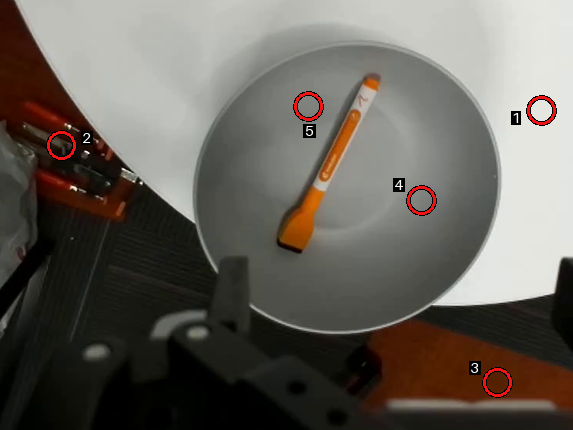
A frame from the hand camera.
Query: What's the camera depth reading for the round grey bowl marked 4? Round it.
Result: 0.37 meters
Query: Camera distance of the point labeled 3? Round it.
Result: 1.39 meters
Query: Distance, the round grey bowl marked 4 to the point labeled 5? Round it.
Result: 0.10 meters
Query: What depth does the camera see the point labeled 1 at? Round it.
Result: 0.37 meters
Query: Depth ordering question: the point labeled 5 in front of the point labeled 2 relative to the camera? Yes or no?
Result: yes
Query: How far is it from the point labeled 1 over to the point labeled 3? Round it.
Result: 1.18 meters
